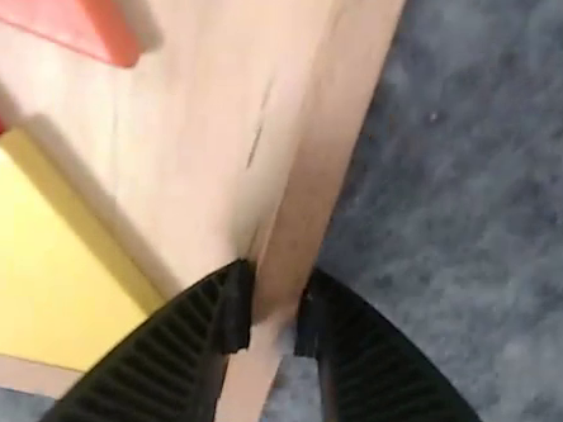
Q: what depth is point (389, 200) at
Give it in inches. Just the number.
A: 4.6
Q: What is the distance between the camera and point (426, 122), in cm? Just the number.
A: 10.8
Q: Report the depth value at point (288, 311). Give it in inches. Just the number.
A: 4.8
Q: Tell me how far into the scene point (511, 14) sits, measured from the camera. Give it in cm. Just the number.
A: 9.8
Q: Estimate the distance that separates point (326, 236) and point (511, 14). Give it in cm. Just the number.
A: 5.5
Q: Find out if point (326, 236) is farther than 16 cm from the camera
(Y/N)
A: N.
